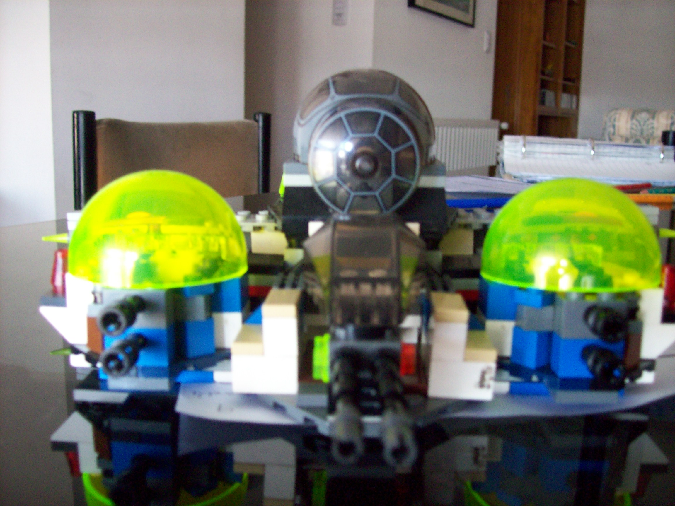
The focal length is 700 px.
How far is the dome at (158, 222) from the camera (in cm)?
19.6
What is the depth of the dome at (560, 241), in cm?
19.6
